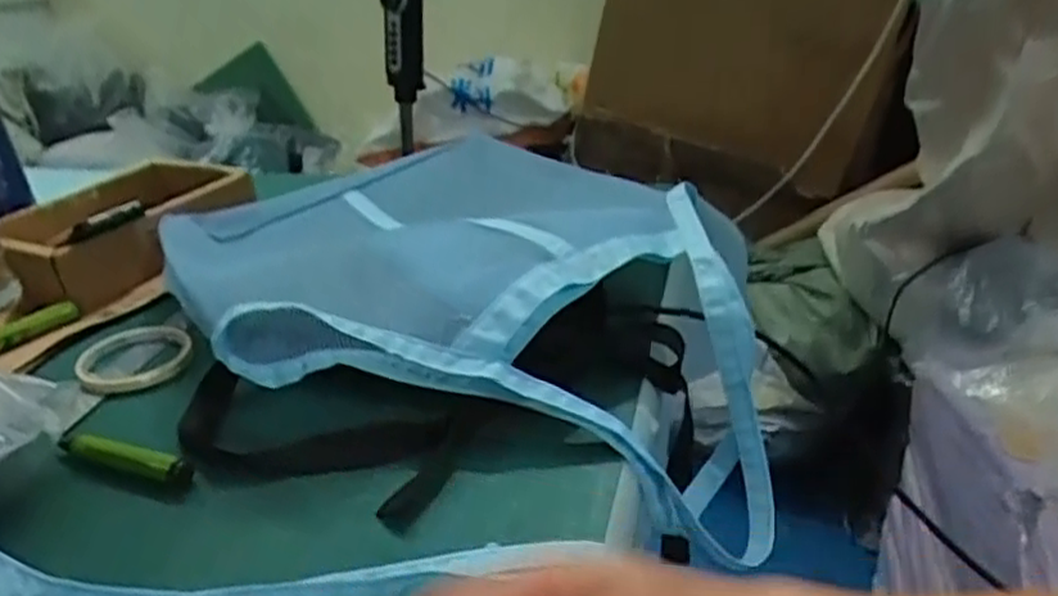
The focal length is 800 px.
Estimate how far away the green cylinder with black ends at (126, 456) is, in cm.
55.4
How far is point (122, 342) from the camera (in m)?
0.661
